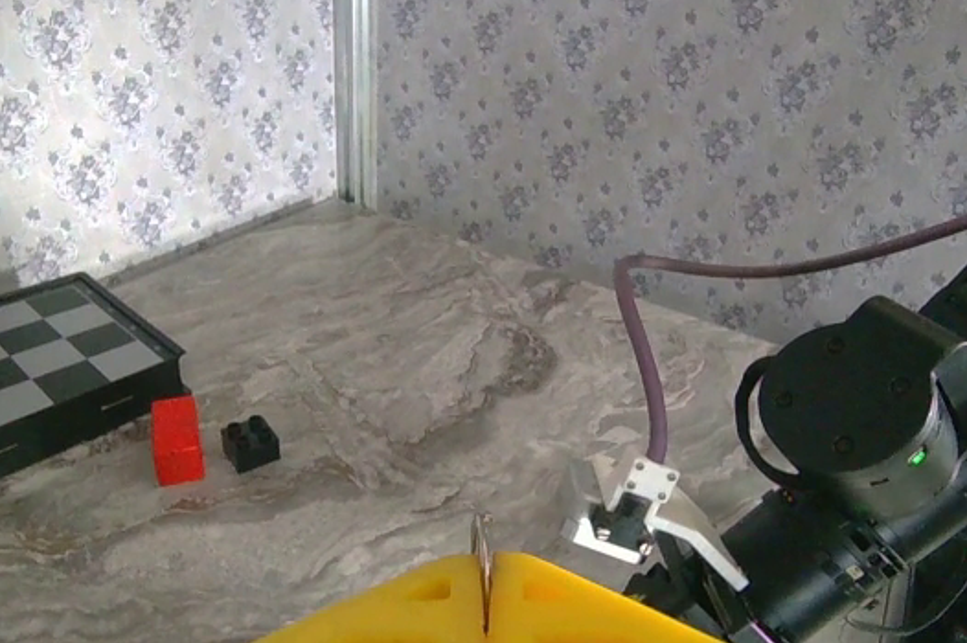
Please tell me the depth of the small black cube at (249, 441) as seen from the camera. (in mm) The small black cube at (249, 441) sits about 504mm away.
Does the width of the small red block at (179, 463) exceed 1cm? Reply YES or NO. YES.
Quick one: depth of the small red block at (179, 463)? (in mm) I'd estimate 484mm.
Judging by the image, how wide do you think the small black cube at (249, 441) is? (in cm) Around 3.5cm across.
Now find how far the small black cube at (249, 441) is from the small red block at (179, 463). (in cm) Around 4.7cm.
